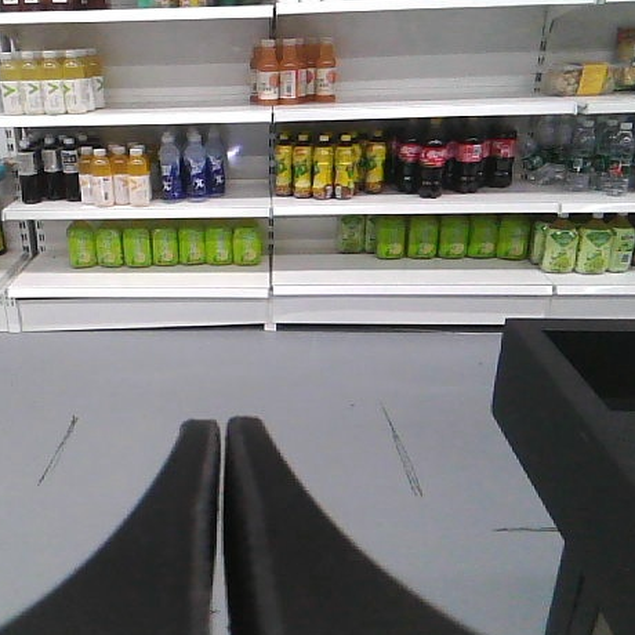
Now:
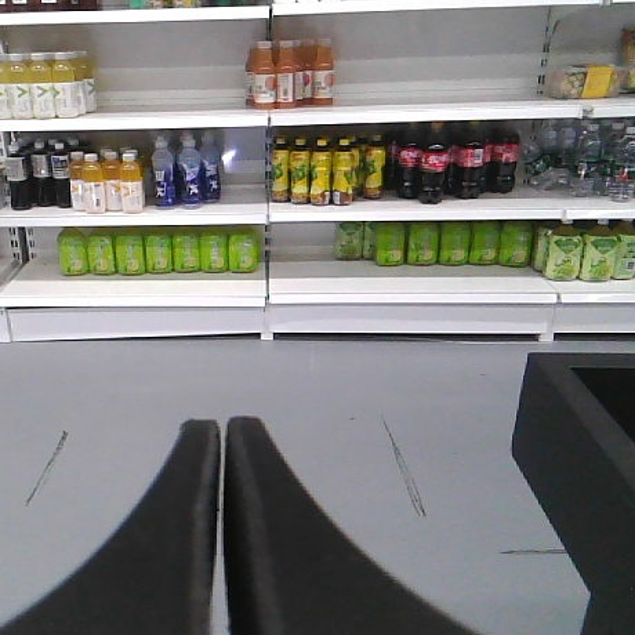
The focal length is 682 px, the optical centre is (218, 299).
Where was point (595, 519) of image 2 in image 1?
[559, 460]
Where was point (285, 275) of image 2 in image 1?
[287, 267]
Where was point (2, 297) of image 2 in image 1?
[12, 288]
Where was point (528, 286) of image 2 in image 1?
[525, 278]
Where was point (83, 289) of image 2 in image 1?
[92, 280]
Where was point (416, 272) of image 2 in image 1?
[416, 265]
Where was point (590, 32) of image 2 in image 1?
[586, 31]
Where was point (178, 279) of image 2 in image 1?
[184, 271]
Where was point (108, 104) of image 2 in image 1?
[116, 100]
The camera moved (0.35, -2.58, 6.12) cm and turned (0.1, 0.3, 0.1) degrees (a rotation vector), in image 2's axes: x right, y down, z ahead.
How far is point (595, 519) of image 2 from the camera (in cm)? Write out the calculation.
Match in image 1: (559, 460)
Lens distortion: small
Corrected for the turn = (559, 460) rotated by (-0.1, -0.3, -0.1) degrees = (555, 460)
Parallax in y = 460 - 519 = -59 px
Pixels from centre = 460 - 299 = 161 px
Depth = (focal length * move down - pixels from centre * move ahead) / parallax = (682 * (-2.58) - 161 * 6.12) / (-59) = (-1759.56 - 985.32) / (-59) = -2744.88 / (-59) = 46.5 cm
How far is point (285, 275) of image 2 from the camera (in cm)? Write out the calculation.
Match in image 1: (287, 267)
Lens distortion: small
Corrected for the turn = (287, 267) rotated by (-0.1, -0.3, -0.1) degrees = (283, 268)
Parallax in y = 268 - 275 = -7 px, too small to triangulate
Estimated depth ≈ 231.1 cm
